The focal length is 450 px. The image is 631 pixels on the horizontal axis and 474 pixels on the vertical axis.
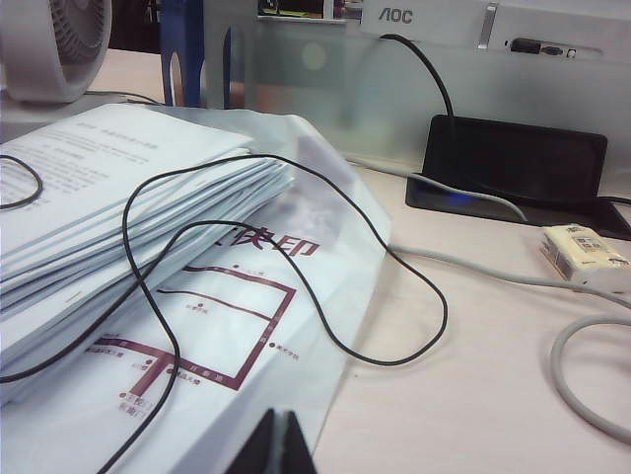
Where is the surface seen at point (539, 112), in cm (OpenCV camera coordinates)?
(28.8, -16.8, 60.1)

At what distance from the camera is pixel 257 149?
1.492 feet

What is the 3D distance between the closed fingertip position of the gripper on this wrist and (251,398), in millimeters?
176

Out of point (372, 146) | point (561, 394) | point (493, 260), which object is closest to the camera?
point (561, 394)

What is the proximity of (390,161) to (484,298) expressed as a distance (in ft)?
1.063

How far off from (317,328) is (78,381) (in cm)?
14.7

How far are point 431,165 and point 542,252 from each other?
0.670 feet

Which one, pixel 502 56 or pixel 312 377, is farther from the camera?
pixel 502 56

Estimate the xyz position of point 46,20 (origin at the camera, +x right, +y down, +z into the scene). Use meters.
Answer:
(-0.310, -0.244, 0.501)

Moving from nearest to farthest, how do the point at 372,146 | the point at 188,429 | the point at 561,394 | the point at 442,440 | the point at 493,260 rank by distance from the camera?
1. the point at 188,429
2. the point at 442,440
3. the point at 561,394
4. the point at 493,260
5. the point at 372,146

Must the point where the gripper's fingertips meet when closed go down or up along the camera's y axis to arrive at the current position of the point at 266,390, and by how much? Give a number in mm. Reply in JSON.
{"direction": "down", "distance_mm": 52}

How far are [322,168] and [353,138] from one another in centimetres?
22.5

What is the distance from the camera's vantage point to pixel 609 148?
606 millimetres

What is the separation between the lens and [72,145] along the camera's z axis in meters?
0.404

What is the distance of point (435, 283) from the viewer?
406 mm

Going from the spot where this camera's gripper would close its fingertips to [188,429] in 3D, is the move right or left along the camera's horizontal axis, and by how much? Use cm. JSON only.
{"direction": "left", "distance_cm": 6.1}

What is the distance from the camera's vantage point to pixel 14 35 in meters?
0.496

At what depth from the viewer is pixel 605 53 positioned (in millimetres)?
665

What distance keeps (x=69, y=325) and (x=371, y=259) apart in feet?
0.728

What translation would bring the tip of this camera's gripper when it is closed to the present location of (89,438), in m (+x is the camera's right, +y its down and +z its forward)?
(-0.107, 0.061, 0.128)

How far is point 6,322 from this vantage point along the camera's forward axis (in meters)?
0.233

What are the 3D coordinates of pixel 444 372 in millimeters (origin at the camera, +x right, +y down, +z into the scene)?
(84, 94, 313)

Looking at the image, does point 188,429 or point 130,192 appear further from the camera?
point 130,192

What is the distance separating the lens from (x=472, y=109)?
0.615 meters

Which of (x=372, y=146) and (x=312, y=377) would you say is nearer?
(x=312, y=377)

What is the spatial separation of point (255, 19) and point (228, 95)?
108 mm

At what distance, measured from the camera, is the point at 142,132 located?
446mm
